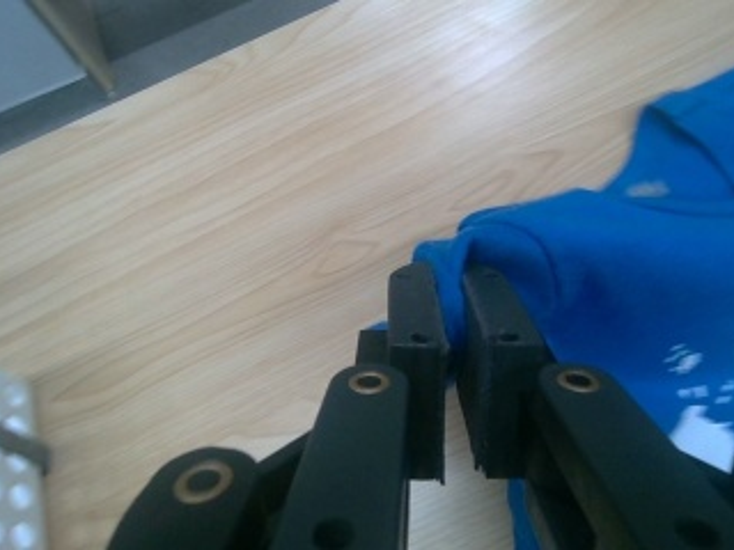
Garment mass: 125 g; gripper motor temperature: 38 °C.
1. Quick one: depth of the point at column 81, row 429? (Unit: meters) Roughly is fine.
0.21
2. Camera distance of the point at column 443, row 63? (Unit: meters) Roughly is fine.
0.28
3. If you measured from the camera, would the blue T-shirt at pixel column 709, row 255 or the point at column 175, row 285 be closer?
blue T-shirt at pixel column 709, row 255
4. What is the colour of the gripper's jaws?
Black
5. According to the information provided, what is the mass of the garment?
125 g
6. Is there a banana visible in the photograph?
No, there is no banana visible in the photograph.
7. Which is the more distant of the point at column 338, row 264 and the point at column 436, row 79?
point at column 436, row 79
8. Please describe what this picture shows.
A black robotic gripper is holding part of a blue garment with white printed markings above a light wood-grain surface.
